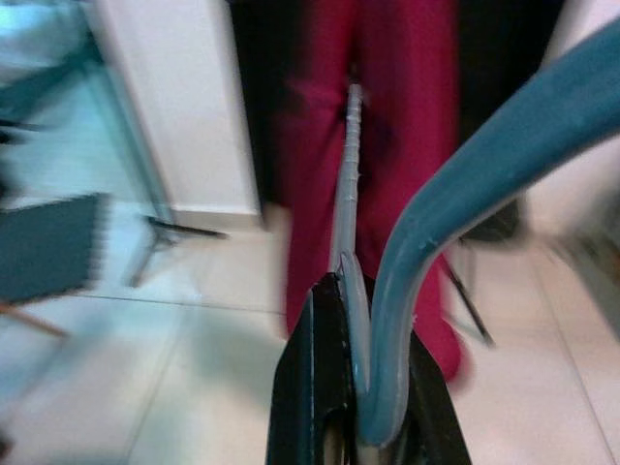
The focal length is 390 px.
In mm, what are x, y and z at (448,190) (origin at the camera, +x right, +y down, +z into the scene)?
(20, -5, 54)

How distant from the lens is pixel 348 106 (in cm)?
16.8

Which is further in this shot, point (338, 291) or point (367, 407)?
point (338, 291)

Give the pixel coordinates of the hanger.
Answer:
(417,243)

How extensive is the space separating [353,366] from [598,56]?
0.058 meters

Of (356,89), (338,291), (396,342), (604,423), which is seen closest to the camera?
(396,342)

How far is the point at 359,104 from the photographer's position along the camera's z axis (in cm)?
16.5

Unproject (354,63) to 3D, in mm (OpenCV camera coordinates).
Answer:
(21, -71, 169)

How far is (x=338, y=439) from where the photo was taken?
62 millimetres

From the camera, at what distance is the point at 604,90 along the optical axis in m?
0.050

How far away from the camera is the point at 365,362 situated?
2.63 inches

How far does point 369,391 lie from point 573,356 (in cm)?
114.3

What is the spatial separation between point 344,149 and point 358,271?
2.64 inches

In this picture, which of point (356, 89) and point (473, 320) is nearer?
point (356, 89)

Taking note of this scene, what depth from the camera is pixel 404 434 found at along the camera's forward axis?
0.062 m

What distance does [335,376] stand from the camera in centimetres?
6.6

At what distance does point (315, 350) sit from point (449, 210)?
0.034 m

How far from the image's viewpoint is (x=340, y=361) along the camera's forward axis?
2.68 inches
